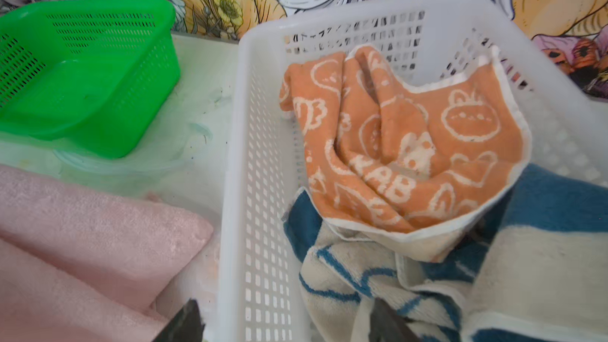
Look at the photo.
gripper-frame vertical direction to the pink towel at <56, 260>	Down
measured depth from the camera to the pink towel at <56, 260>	208 mm
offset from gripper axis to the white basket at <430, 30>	174 mm right / 91 mm up
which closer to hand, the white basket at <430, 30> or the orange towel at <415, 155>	The orange towel
